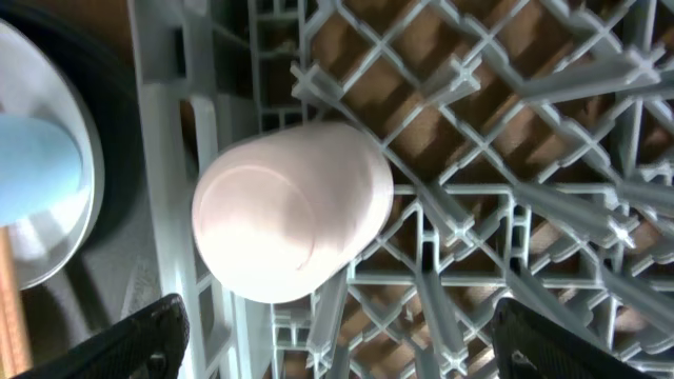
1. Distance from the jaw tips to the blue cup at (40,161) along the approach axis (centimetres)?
11.1
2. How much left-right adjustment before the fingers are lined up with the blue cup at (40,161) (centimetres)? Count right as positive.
-17.0
